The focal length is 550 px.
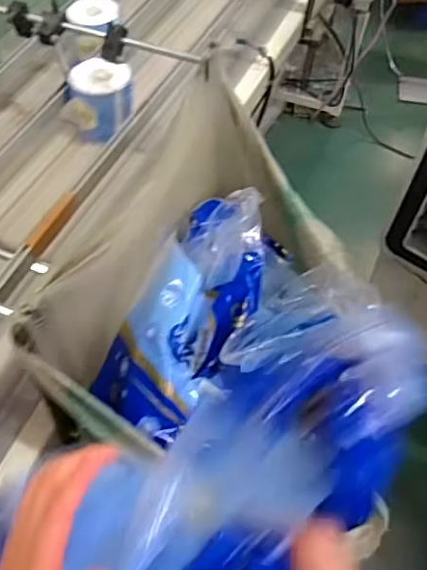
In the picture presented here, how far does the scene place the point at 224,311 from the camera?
74.4 cm

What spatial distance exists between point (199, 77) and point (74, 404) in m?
0.50

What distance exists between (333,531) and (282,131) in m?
2.33

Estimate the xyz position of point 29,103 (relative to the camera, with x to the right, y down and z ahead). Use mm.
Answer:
(-368, -361, 1049)

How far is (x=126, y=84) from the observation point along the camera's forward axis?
0.91 m

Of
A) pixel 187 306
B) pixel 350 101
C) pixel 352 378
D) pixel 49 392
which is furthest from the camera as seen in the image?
pixel 350 101

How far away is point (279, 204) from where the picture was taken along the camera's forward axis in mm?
848

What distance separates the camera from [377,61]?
8.530ft

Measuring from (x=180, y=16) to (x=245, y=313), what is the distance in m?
0.83

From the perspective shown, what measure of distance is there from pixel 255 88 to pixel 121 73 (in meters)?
0.32

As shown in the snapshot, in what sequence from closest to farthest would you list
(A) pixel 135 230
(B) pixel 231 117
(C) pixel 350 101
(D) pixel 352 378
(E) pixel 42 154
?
(D) pixel 352 378 → (A) pixel 135 230 → (B) pixel 231 117 → (E) pixel 42 154 → (C) pixel 350 101

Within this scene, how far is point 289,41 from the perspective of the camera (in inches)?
49.01

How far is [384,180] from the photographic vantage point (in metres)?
2.37

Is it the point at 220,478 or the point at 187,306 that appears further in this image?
the point at 187,306

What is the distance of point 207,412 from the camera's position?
0.42m

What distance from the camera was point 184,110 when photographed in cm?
76.0

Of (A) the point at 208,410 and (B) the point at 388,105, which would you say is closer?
(A) the point at 208,410

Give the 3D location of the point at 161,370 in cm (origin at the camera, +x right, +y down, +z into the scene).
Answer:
(-5.8, 9.1, 58.9)

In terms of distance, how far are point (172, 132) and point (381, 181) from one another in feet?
5.97

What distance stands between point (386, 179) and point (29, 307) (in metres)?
2.12

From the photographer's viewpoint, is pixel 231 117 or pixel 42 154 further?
pixel 42 154

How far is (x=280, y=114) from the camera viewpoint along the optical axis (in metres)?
2.55

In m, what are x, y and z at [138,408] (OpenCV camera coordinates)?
(-0.082, 0.130, 0.584)
